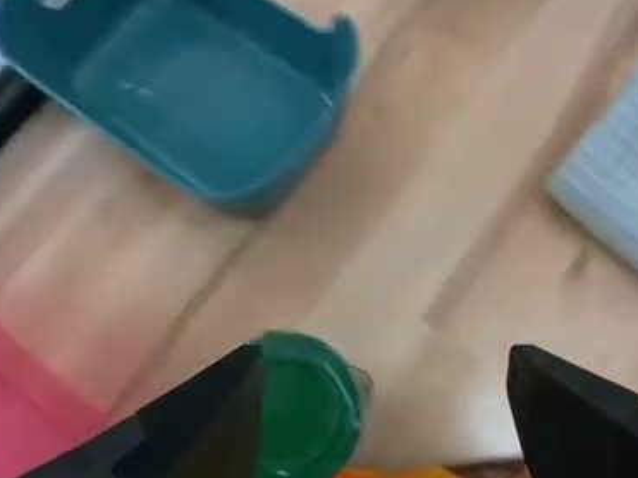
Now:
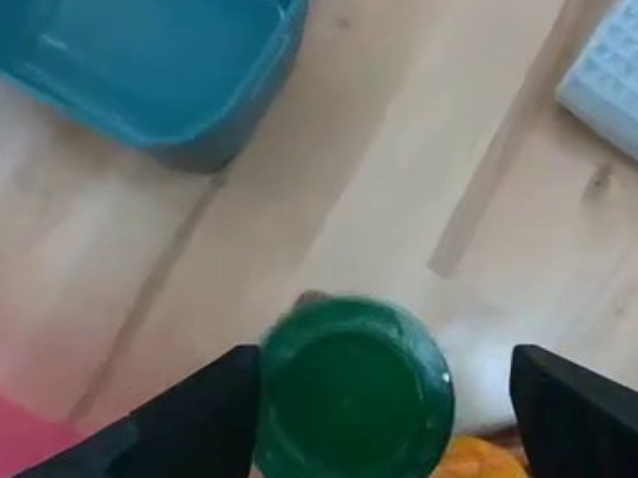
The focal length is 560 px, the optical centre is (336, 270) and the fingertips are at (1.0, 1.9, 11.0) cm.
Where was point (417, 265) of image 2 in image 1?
[412, 317]
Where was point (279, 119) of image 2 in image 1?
[315, 184]
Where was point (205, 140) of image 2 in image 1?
[251, 195]
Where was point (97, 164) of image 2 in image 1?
[164, 204]
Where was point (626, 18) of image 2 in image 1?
[608, 130]
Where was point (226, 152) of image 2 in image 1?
[267, 206]
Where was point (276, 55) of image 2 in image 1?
[316, 136]
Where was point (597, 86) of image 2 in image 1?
[580, 184]
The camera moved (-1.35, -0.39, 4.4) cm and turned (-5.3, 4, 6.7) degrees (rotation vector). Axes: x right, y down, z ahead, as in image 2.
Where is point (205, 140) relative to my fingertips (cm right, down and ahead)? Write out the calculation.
Same point in image 1: (251, 195)
Lens distortion: small, but the parallax is too slight for a reliable depth
Estimated depth ~ 18.1 cm
Right of the camera = (x - centre x) * depth / focal length = (205 - 336) * 18.1 / 560 = -4.2 cm
Down from the camera = (y - centre y) * depth / focal length = (140 - 270) * 18.1 / 560 = -4.2 cm
From the fingertips = (right, down, depth) - fingertips = (-4.2, -4.2, 18.1) - (1.0, 1.9, 11.0) = (-5.2, -6.1, 7.1) cm
Between the fingers? no
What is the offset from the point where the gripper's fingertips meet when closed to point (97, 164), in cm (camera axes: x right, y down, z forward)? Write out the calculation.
Same point in image 1: (164, 204)
Lens distortion: small
Corrected for the turn = (164, 204) rotated by (5.3, -4, -6.7) degrees = (108, 172)
Shift in x = 108 - 97 = 11 px
Pixels from centre = 108 - 336 = -228 px
Depth = (focal length * move right - pixels from centre * move ahead) / shift = (560 * (-1.35) - (-228) * 4.4) / 11 = (-756 - (-1003.2)) / 11 = 247.2 / 11 = 22.5 cm
Right of the camera = (x - centre x) * depth / focal length = (97 - 336) * 22.5 / 560 = -9.6 cm
Down from the camera = (y - centre y) * depth / focal length = (164 - 270) * 22.5 / 560 = -4.3 cm
From the fingertips = (right, down, depth) - fingertips = (-9.6, -4.3, 22.5) - (1.0, 1.9, 11.0) = (-10.6, -6.2, 11.5) cm
Between the fingers? no
